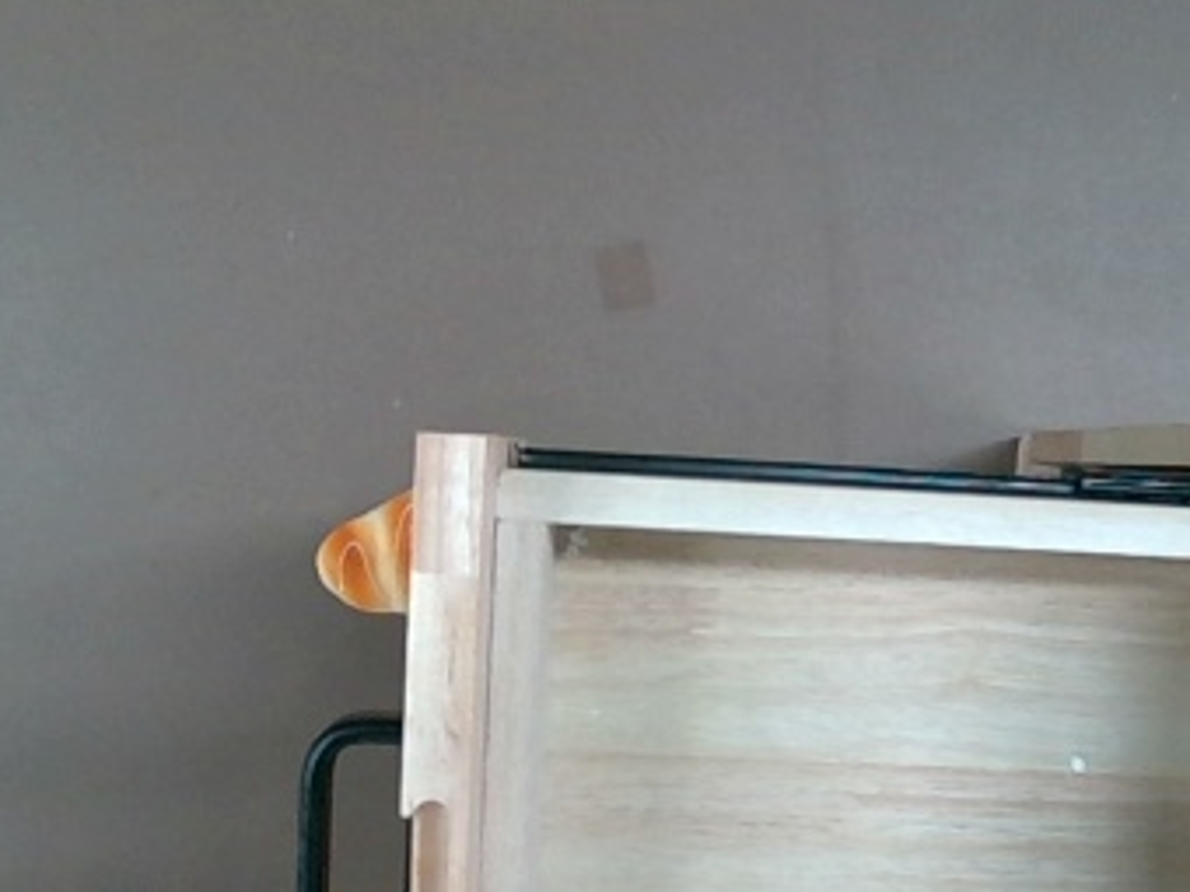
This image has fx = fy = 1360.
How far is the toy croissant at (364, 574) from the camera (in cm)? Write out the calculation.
Real size ≈ 4.3 cm
Opposite edges: (364, 512), (364, 610)
Size in pixels = 610 − 512 = 98 px
Depth = focal length × real size / size in pixels = 1360 × 4.3 / 98 = 59.7 cm
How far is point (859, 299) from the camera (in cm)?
61.4
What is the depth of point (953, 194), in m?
0.610
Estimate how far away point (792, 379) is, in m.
0.618
